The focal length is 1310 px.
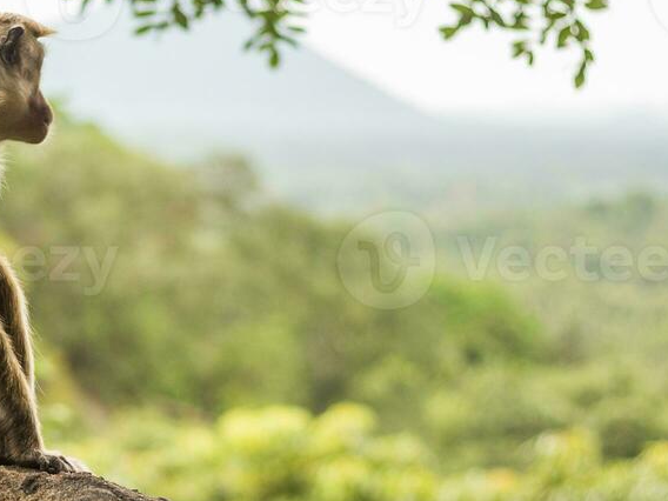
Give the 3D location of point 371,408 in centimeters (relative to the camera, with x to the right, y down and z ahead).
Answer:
(137, 604, 5029)

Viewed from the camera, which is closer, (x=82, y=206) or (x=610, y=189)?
(x=82, y=206)

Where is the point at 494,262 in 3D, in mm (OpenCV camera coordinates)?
(1348, 111, 11435)

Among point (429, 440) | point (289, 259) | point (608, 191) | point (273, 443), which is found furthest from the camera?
point (608, 191)

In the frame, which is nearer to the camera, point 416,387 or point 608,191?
point 416,387

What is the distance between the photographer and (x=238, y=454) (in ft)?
66.3

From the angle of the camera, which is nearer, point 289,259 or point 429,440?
point 429,440

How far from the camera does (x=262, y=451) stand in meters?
20.0

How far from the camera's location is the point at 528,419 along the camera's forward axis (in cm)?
4590

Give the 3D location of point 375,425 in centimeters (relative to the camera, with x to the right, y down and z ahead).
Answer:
(146, 627, 4723)

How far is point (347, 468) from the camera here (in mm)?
18694

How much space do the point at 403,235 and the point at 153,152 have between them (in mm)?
37299

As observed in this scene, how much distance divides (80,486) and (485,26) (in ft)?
6.35

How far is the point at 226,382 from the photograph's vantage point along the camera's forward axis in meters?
47.3

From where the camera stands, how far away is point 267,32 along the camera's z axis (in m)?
4.56

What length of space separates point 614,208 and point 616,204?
1435 mm

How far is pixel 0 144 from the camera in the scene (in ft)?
13.7

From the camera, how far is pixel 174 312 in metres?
48.2

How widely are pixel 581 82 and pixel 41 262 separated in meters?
4.66

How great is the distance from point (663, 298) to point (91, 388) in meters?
31.4

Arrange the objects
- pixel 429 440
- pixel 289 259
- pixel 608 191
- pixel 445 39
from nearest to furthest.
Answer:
pixel 445 39 → pixel 429 440 → pixel 289 259 → pixel 608 191

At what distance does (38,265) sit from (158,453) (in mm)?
16913

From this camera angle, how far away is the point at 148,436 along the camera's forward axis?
110ft
